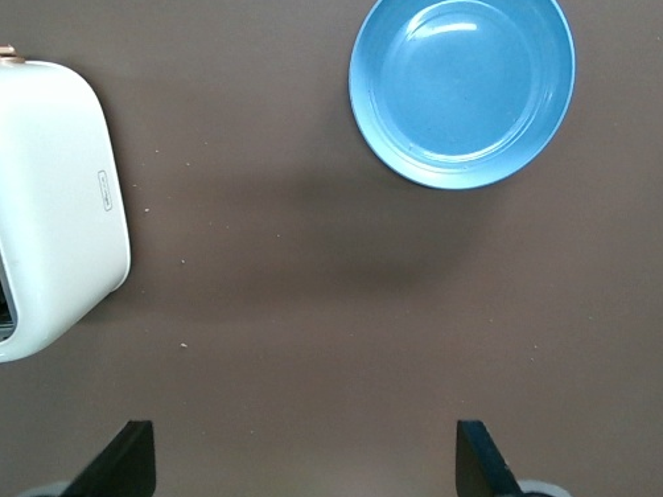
Question: I'd like to know the vertical offset, gripper frame, from my fingers' line to the toaster.
Answer: Up: 8.1 centimetres

Question: Range to the toaster?
Answer: Around 35.9 centimetres

Question: which direction should the robot hand go, and how much, to face the blue plate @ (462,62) straight on
Answer: Right: 12.2 centimetres, up: 19.4 centimetres

Question: How far is it, along the gripper's heading, from the fingertips to the blue plate?
Answer: Around 32.0 centimetres

Question: How far should you strafe to line up with the toaster?
Answer: Left: 21.9 centimetres

